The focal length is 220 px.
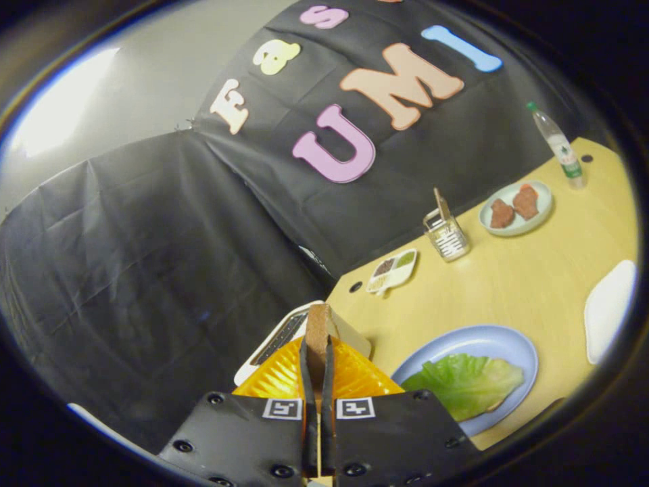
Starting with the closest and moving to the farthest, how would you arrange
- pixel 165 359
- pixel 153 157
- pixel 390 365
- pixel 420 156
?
pixel 390 365, pixel 165 359, pixel 420 156, pixel 153 157

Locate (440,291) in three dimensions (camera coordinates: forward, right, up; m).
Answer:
(0.428, 0.254, -0.118)

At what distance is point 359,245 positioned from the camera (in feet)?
3.34

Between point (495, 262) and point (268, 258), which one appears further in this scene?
point (268, 258)

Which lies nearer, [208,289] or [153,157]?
[208,289]

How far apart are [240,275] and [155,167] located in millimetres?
842

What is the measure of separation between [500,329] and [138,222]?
3.778ft

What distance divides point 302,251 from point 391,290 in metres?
0.60

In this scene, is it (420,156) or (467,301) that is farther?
(420,156)

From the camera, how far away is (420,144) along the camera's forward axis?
26.99 inches

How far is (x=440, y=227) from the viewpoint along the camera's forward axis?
0.49 metres

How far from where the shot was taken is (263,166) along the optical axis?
1.06 m

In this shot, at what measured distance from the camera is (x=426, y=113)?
1.973ft

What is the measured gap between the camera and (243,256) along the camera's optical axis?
2.929ft

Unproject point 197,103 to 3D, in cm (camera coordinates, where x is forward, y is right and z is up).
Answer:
(105.3, -87.8, 115.2)

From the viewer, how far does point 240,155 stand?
1087mm

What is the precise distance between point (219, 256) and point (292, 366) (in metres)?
0.84

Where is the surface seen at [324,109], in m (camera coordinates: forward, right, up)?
(0.763, 0.005, 0.641)

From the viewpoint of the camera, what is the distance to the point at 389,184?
2.727ft

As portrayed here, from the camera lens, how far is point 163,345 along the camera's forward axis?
51.4 cm

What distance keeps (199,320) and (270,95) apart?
116.7cm

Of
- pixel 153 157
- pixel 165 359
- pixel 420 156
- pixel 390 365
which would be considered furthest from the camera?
pixel 153 157

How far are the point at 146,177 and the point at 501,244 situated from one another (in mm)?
1416
